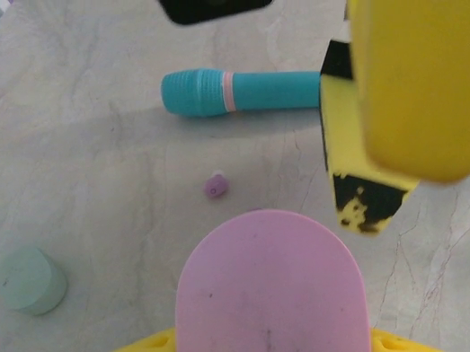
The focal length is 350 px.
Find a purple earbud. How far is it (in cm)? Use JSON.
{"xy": [216, 187], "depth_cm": 30.2}
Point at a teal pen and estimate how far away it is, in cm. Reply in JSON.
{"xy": [239, 91], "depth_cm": 33.0}
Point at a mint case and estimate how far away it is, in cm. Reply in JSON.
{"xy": [25, 280], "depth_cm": 25.9}
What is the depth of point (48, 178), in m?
0.345
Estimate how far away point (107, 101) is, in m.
0.395
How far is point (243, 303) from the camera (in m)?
0.067
